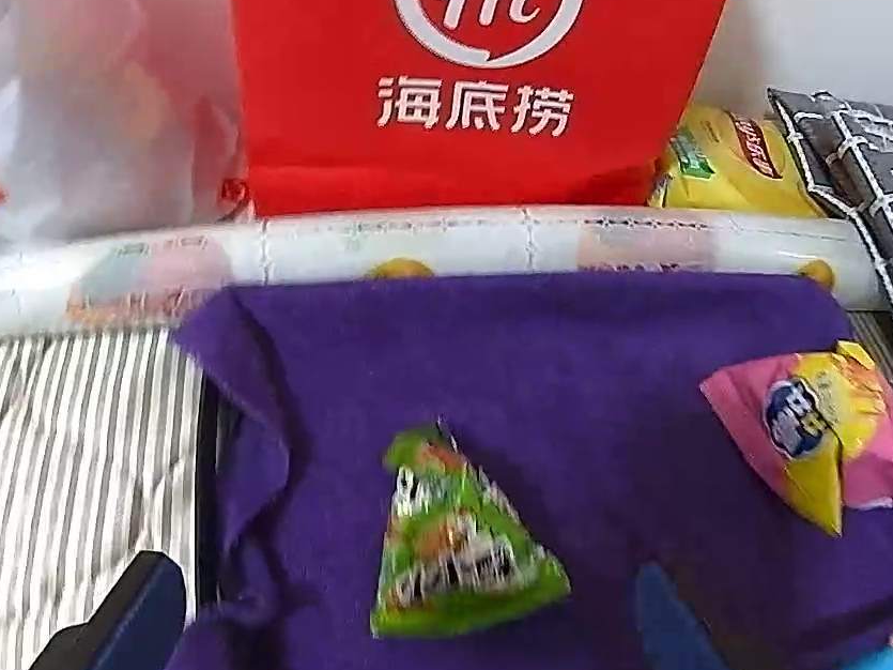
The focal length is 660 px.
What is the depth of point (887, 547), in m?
0.254
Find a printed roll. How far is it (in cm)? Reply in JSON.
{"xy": [422, 263], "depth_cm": 29.6}
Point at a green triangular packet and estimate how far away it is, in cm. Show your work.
Pixel: (465, 552)
Opposite edges: (385, 529), (540, 544)
Apparent span = sqrt((540 - 385)^2 + (544 - 529)^2) = 156 px
Actual span: about 5.5 cm
Distance = focal length * actual span / apparent span = 660 * 5.5 / 156 = 23.3 cm
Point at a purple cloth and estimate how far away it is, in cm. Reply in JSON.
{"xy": [529, 370], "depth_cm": 31.0}
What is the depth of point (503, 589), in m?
0.219
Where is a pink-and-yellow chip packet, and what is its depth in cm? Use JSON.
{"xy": [829, 435], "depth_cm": 24.2}
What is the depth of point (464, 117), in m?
0.302
